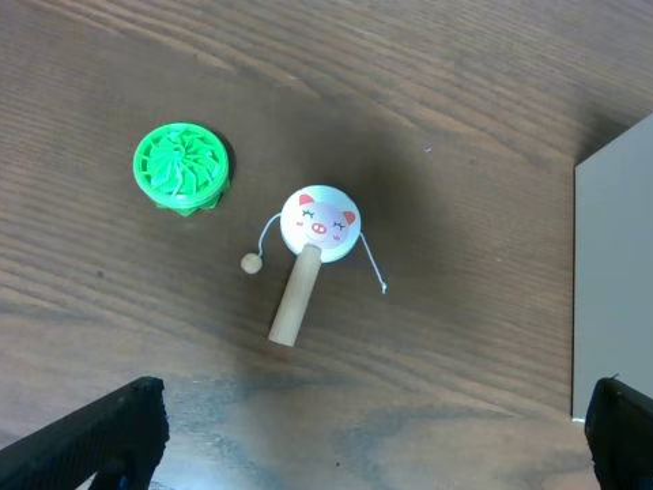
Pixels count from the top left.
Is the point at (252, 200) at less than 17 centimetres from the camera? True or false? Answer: false
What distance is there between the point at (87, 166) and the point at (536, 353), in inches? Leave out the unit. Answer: 12.0
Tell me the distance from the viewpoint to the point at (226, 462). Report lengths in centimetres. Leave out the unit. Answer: 24.2
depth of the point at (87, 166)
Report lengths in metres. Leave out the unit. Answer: 0.280
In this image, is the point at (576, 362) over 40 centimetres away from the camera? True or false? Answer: false
